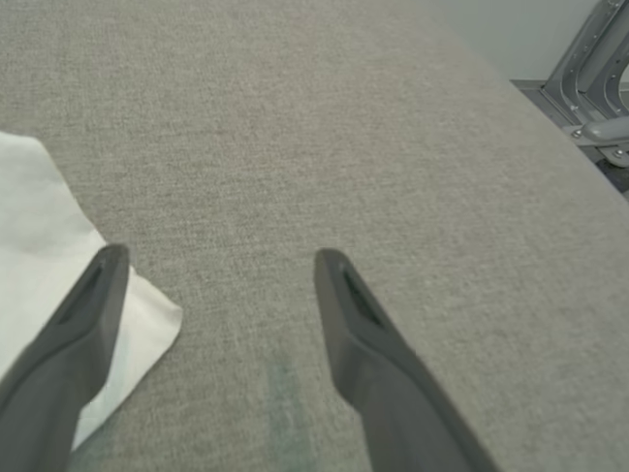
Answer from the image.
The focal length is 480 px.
which is nearer, the surface at x=85, y=211 or the surface at x=433, y=223 The surface at x=85, y=211
Which one is closer to the lens, the surface at x=140, y=449 or the surface at x=451, y=377, in this image? The surface at x=140, y=449
Does the camera see the surface at x=218, y=249 from a shorter distance than the surface at x=235, y=9? (yes/no) Yes
Depth to the surface at x=601, y=468, please. Approximately 14.5cm
Give the 3D distance separating the surface at x=218, y=249 and the surface at x=601, y=468. Approximately 12.6cm
